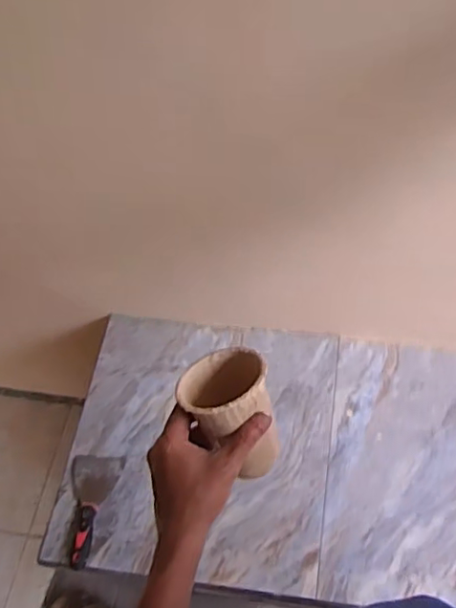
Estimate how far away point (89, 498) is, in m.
1.06
